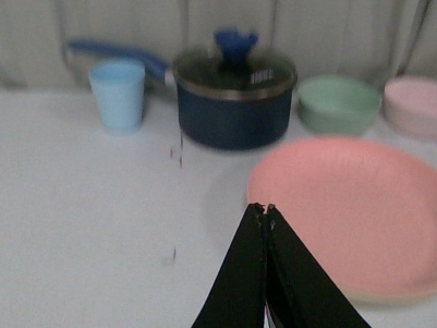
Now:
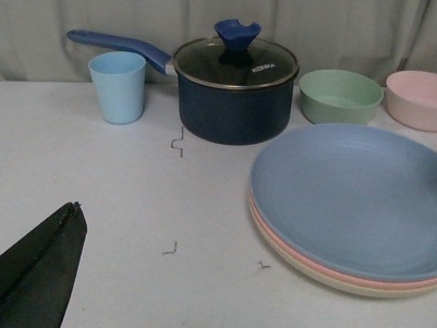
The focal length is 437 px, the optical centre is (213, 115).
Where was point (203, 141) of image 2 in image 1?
[201, 147]
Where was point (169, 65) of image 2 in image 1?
[168, 74]
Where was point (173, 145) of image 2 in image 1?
[172, 153]
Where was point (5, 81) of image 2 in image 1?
[6, 89]
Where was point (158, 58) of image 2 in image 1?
[157, 67]
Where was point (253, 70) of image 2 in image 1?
[251, 80]
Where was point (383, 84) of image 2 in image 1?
[381, 90]
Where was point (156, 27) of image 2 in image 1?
[155, 35]
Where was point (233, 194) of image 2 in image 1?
[231, 202]
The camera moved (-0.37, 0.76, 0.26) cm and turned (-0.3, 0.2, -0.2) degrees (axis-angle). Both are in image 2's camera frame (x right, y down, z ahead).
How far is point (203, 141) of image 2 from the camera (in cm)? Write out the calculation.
Same point in image 1: (201, 147)
Lens distortion: small
Without the rotation = (201, 147) rotated by (0.3, -0.2, 0.2) degrees = (199, 145)
Disparity in x = 199 - 203 = -4 px, too small to triangulate
Depth by eye: about 58.0 cm
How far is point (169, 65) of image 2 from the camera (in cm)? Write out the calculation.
Same point in image 1: (168, 74)
Lens distortion: small
Without the rotation = (168, 74) rotated by (0.3, -0.2, 0.2) degrees = (167, 72)
Disparity in y = 72 - 65 = 7 px, too small to triangulate
Depth by eye: about 60.1 cm
